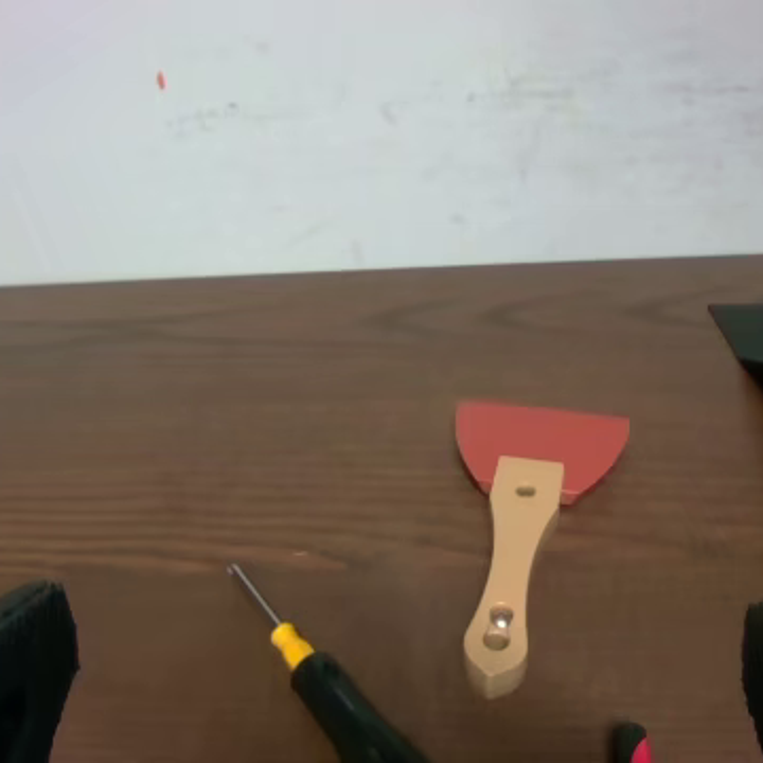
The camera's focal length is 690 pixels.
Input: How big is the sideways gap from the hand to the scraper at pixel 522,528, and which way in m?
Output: Right by 0.050 m.
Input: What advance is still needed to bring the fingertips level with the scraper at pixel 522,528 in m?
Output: 0.183 m.
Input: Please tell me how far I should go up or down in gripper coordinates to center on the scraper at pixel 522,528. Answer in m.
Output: Down by 0.126 m.
